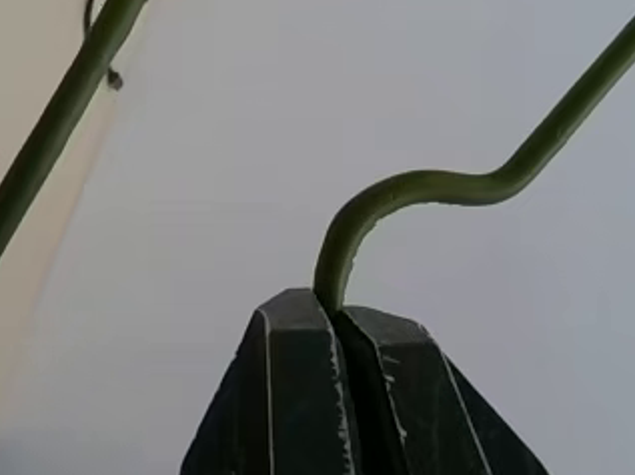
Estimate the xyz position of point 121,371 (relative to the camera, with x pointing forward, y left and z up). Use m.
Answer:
(0.626, 0.158, -0.108)

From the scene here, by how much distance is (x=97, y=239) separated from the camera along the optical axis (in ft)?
2.057

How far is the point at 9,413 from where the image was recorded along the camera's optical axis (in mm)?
616

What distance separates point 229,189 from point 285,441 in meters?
0.580

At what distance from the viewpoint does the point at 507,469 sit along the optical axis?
0.067 metres

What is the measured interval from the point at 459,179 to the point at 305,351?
43mm

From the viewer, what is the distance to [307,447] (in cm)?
6.5

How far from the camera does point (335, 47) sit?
0.648 m

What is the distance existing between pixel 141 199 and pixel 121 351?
124mm

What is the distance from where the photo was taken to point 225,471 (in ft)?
0.214

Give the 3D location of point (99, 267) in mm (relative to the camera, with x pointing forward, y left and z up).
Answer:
(626, 176, -24)

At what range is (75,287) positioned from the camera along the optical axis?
62.4cm

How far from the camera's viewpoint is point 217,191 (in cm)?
63.7

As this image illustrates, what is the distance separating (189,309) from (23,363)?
0.462 ft

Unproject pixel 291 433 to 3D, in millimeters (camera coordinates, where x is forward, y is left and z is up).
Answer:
(66, 2, -17)

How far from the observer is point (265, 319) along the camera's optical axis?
83mm
